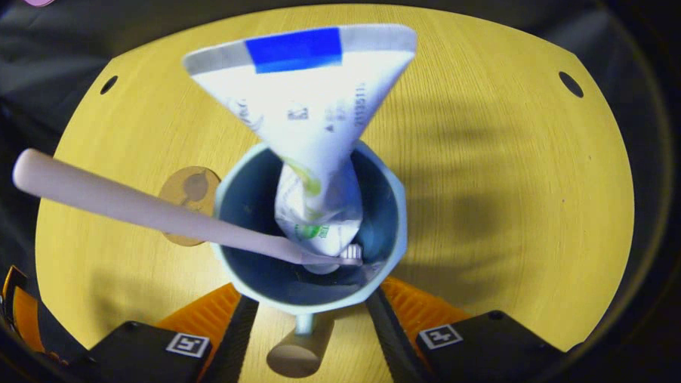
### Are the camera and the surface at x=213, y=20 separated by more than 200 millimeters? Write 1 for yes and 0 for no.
1

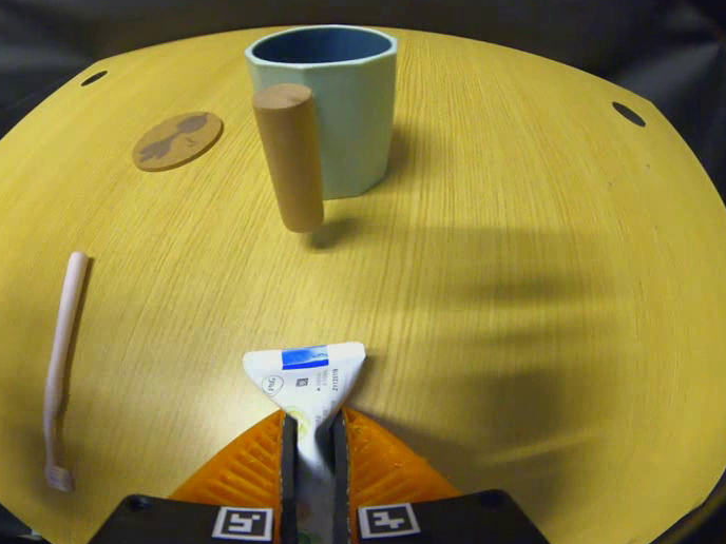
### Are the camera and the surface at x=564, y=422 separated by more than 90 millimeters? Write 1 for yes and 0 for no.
1

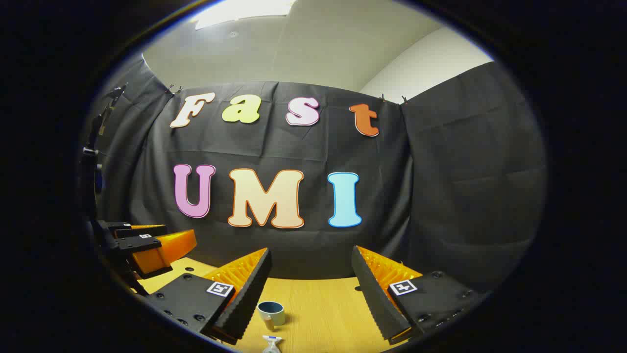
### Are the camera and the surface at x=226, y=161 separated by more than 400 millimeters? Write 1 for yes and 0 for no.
1

